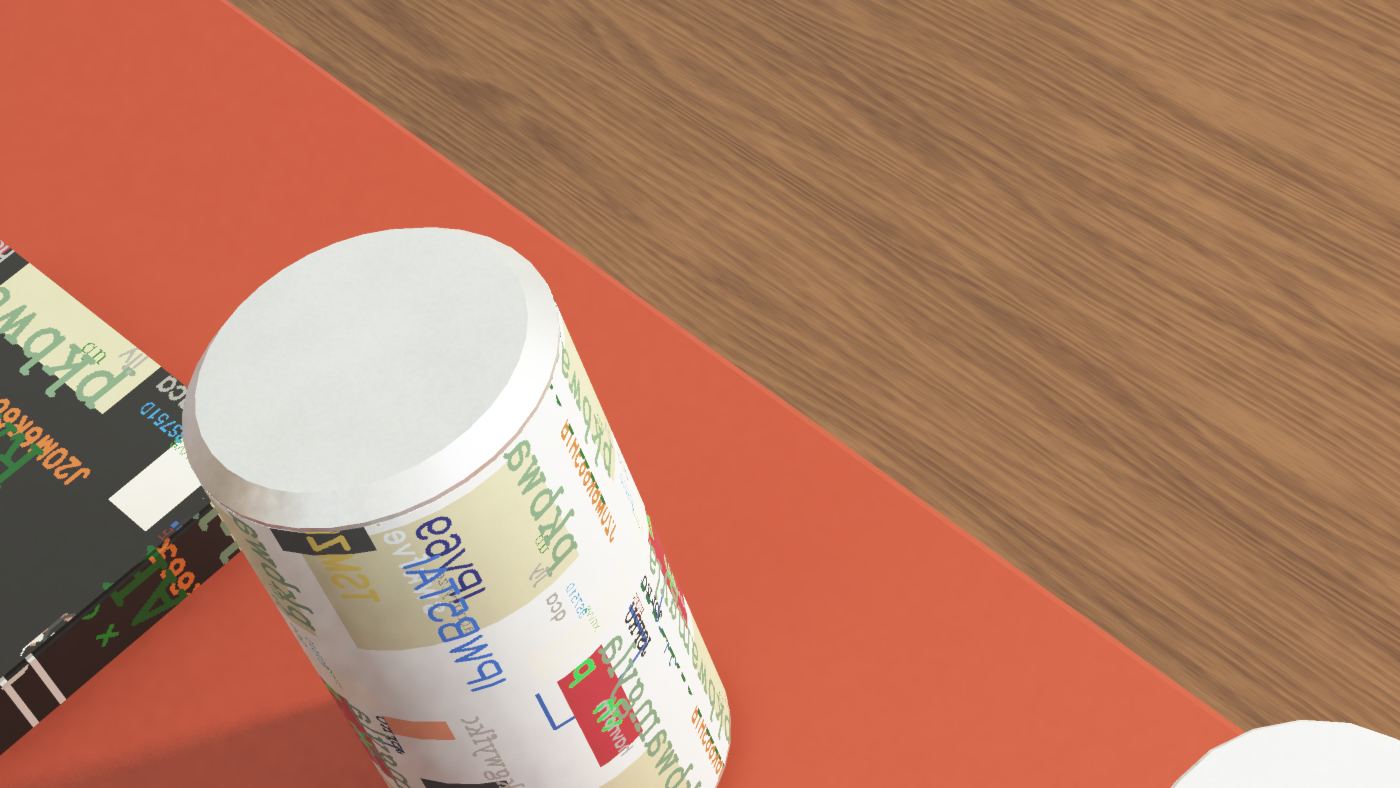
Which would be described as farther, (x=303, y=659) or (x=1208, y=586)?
(x=1208, y=586)

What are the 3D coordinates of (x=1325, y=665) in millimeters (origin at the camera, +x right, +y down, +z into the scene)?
(284, 123, 1232)

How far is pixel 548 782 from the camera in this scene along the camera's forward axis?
1.581 ft

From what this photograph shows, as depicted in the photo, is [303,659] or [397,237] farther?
[303,659]

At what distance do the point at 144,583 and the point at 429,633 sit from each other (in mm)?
152

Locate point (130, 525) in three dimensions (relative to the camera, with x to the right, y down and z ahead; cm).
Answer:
(-12.3, 2.8, 58.6)

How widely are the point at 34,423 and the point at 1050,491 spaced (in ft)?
2.605

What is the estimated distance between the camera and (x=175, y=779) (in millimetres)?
558

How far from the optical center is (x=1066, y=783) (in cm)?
50.1

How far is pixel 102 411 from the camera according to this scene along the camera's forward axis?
61.3 cm

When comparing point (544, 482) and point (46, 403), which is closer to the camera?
point (544, 482)

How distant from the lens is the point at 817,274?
1.481m

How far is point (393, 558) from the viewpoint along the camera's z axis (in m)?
0.434

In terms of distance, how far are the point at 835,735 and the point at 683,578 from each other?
54 mm

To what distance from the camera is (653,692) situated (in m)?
0.487

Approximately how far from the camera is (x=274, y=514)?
431mm

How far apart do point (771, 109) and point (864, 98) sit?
0.182 ft
